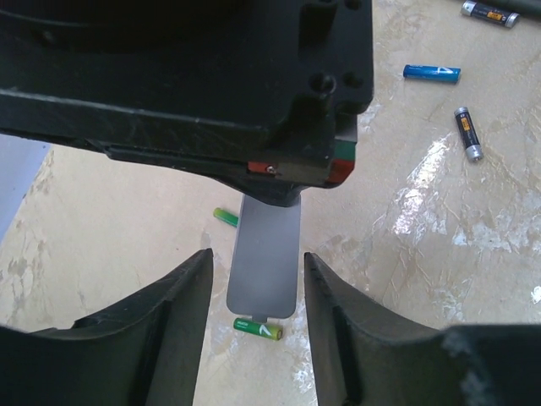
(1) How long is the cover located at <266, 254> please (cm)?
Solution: Maybe 4.9cm.
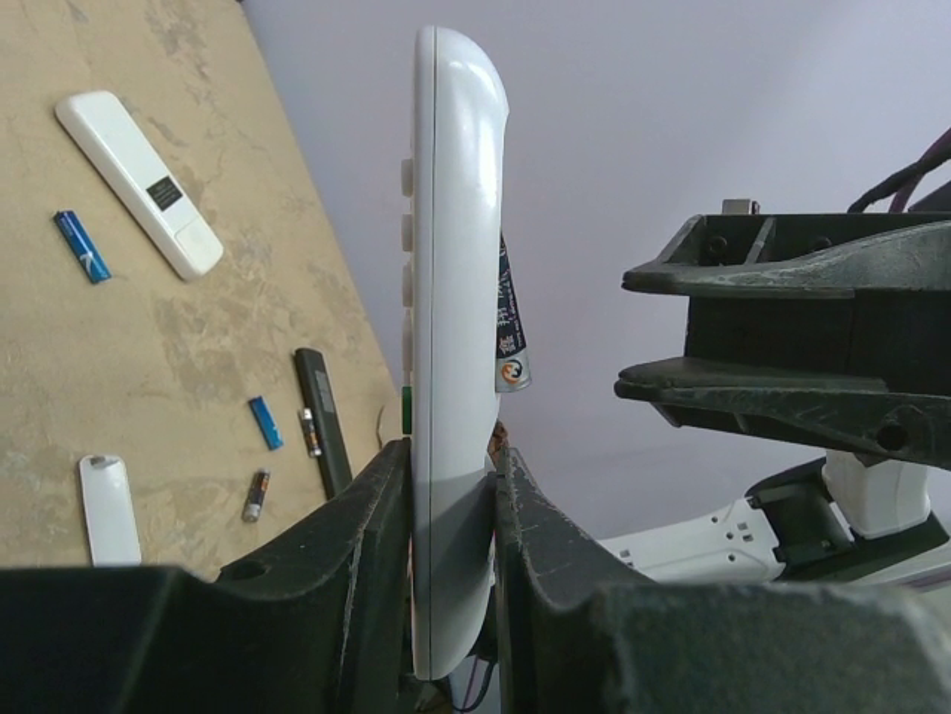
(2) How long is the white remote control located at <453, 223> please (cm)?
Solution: Maybe 13.6cm.
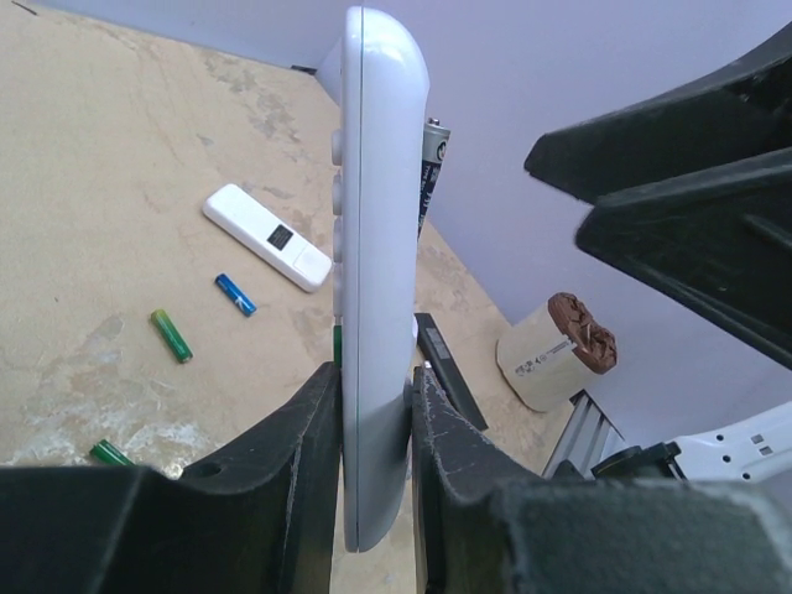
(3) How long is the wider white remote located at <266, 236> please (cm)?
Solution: Maybe 13.3cm.
